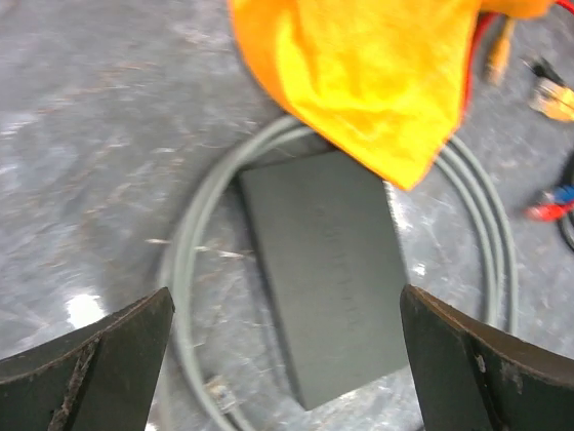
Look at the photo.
Laterally, the yellow plug at pixel (499, 55) lies away from the gripper tips by 17.9 cm to the right.
